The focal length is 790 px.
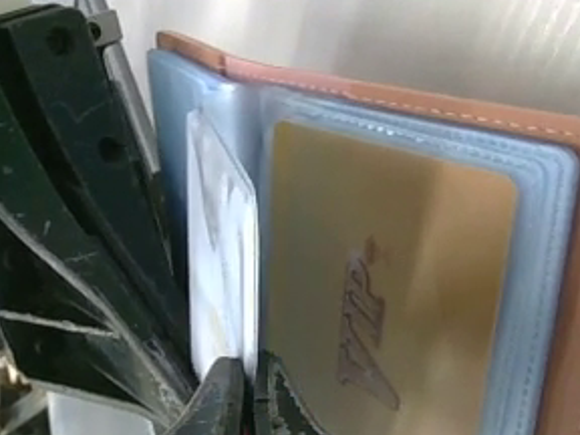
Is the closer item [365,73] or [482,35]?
[482,35]

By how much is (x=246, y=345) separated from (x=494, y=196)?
0.050 meters

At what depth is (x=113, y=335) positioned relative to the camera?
0.204 meters

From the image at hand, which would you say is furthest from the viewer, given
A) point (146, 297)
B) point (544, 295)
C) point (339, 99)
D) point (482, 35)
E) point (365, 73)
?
point (365, 73)

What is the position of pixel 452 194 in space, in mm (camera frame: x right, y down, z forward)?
(27, -4, 132)

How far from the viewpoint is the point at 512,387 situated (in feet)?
0.426

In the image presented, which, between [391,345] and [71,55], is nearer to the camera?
[391,345]

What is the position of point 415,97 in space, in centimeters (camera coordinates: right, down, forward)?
(2.2, -2.1, 13.9)

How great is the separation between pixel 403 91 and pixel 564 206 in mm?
38

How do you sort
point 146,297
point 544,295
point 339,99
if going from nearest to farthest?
point 544,295 → point 339,99 → point 146,297

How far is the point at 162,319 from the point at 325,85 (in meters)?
0.077

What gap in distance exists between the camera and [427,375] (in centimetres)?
14.4

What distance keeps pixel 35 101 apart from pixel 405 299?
0.400 ft

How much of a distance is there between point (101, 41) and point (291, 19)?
3.02 inches

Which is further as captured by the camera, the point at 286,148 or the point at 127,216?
the point at 127,216

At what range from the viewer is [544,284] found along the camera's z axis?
12.2 centimetres

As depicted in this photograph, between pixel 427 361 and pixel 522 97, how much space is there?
2.40 inches

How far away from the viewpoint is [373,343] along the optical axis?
0.506ft

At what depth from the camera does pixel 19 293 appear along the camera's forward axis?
8.92 inches

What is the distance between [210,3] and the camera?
0.372 m

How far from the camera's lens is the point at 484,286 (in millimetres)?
130

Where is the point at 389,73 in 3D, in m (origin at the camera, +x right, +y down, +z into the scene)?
(0.027, -0.039, 0.219)

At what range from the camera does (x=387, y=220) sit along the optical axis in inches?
5.69
